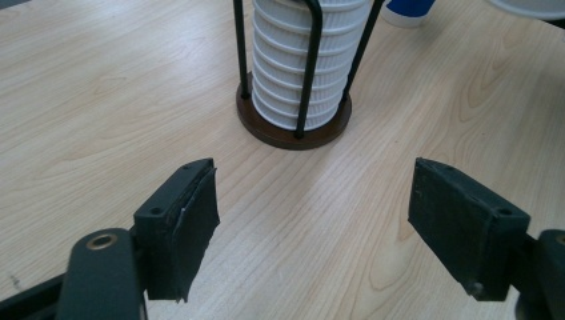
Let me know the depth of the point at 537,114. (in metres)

0.305 metres

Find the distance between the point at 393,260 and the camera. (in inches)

8.0 inches

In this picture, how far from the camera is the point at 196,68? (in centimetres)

29.5 centimetres

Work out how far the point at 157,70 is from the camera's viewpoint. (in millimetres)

289 millimetres

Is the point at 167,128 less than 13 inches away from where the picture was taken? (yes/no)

yes

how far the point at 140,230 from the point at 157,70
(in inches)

10.4 inches

